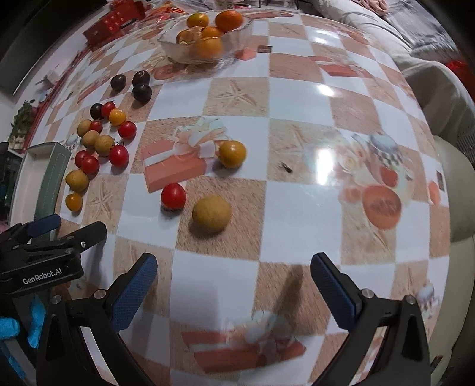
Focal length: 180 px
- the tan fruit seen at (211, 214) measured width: 1.0 inches.
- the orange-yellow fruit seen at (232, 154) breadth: 0.9 inches.
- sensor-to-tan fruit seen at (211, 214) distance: 4.7 inches.
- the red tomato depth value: 5.3 inches.
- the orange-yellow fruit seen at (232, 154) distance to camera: 5.3 inches.
